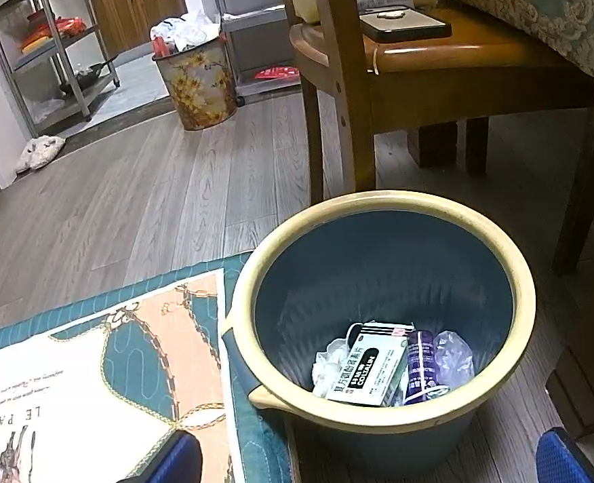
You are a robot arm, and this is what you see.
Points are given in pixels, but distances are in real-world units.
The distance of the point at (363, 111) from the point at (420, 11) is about 18 centimeters.
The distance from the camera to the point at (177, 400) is 34 centimeters.
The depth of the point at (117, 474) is 29 centimeters.
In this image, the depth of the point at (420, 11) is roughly 43 centimeters.
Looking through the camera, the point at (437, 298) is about 46 centimeters away.
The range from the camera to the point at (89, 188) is 129 centimeters.
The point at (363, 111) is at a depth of 39 centimeters.
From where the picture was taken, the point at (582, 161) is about 48 centimeters away.
